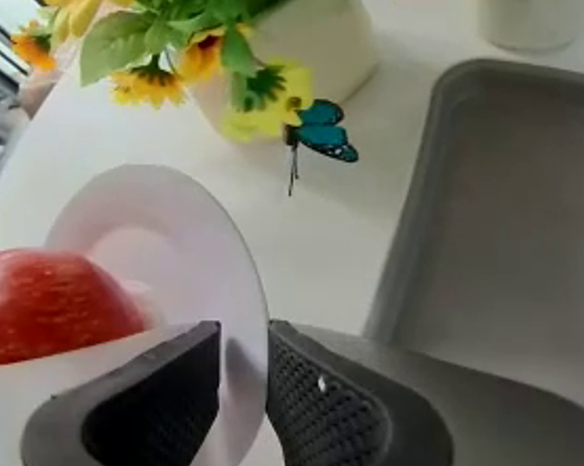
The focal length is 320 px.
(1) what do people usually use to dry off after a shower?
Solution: a towel
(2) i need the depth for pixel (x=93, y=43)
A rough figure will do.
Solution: 91 mm.
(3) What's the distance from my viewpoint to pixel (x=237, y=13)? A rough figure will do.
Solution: 83 mm.
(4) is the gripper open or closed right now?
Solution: the gripper is nearly closed, with its fingers pinching the rim of something thin and pale.
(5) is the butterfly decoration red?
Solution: no, it's blue-green
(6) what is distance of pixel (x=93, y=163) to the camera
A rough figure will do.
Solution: 255 mm.
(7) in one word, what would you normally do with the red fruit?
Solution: eat
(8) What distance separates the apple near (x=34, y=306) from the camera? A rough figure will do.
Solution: 97 mm.
